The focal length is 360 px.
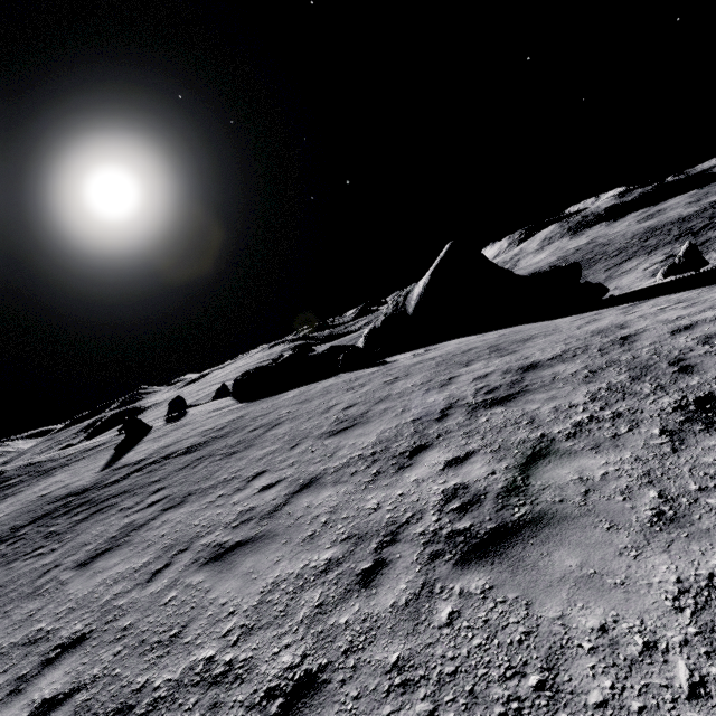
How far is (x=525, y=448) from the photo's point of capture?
5309 millimetres

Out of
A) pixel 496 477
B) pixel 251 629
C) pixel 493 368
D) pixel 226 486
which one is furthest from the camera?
pixel 493 368

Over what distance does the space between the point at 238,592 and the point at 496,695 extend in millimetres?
3366

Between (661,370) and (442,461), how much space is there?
401 cm

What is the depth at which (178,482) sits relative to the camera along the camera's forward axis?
1043 cm

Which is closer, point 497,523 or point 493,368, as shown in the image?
point 497,523

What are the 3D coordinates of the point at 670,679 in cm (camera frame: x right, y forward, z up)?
(192, 220, -198)

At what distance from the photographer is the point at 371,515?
5.12 m

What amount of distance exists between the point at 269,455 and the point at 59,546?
222 inches

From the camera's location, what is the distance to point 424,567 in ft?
12.5

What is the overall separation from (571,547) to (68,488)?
19.4 m

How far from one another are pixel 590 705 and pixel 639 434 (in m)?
3.41

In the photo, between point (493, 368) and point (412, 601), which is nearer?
point (412, 601)

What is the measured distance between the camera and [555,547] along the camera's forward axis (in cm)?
343

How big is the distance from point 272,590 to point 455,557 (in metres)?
2.31

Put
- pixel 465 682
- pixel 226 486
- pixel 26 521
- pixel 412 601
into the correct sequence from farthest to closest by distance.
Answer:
pixel 26 521
pixel 226 486
pixel 412 601
pixel 465 682

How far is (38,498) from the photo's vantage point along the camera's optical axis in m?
15.9

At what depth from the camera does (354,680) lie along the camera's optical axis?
2.96m

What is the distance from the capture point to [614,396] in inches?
228

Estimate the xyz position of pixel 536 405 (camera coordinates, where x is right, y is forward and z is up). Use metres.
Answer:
(3.27, 6.56, -0.87)

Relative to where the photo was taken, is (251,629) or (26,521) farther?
(26,521)

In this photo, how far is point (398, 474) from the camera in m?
5.98

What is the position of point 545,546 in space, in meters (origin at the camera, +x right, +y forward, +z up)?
(1.82, 3.48, -1.83)
